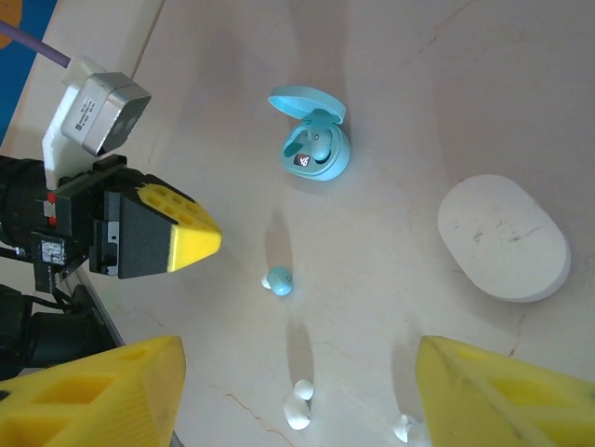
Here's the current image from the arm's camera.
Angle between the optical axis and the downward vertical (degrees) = 45
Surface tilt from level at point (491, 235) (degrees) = 3
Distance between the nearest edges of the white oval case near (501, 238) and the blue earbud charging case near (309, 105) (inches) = 3
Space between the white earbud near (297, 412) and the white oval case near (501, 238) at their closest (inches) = 5
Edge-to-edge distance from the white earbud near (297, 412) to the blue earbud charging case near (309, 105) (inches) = 5
